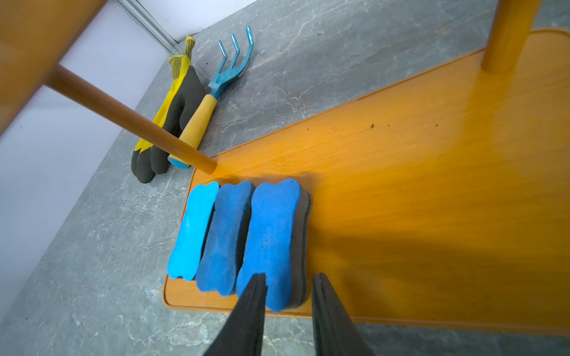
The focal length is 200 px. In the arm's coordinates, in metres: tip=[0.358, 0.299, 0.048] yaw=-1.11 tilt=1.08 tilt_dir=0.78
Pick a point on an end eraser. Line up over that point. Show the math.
End eraser: pixel (271, 234)
Spot straight below the gripper: (296, 288)
Gap right in the image ≈ -0.012 m
Gap up in the image ≈ 0.025 m
Image right, in the arm's axes = (cos(yaw), sin(yaw)) = (cos(-1.11), sin(-1.11)) = (0.445, -0.896)
Image up, in the arm's axes = (-sin(yaw), cos(yaw)) = (0.896, 0.445)
Move = gap right * image right + gap up * image up = -0.012 * (0.445, -0.896) + 0.025 * (0.896, 0.445) = (0.017, 0.022) m
Target = tip + move = (0.358, 0.299) + (0.017, 0.022) = (0.375, 0.321) m
Length of the move = sqrt(0.017^2 + 0.022^2) = 0.028 m
Lined up before the move (within 0.02 m)? 0.028 >= 0.02, so no
